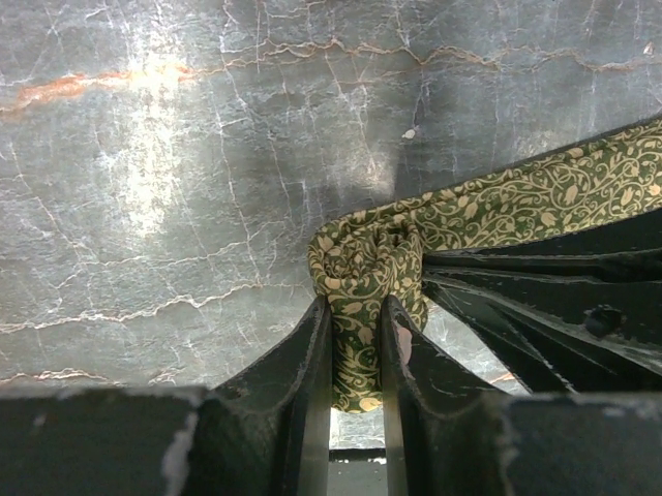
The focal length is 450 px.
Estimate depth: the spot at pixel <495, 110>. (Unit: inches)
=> Roughly 6.8 in.
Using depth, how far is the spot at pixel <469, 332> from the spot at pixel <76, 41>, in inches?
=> Roughly 7.6 in.
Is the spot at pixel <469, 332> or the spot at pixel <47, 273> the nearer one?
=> The spot at pixel <47, 273>.
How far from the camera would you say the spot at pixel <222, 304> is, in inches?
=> Roughly 7.3 in.
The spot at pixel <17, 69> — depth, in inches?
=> Roughly 5.7 in.
